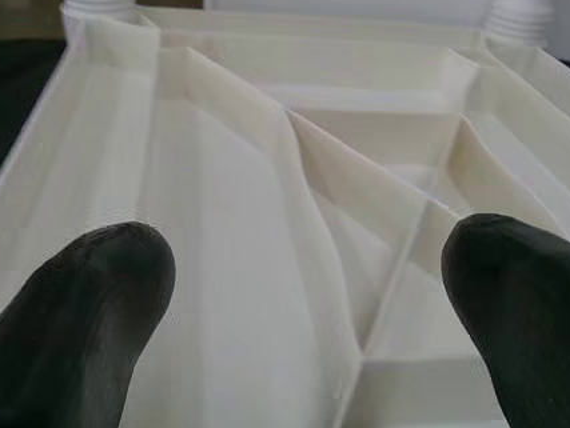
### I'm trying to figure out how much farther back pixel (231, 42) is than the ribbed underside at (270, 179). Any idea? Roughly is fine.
Roughly 10 centimetres farther from the camera.

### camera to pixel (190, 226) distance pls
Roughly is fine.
The depth is 22 centimetres.

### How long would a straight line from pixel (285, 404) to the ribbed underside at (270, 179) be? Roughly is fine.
13 centimetres or so.

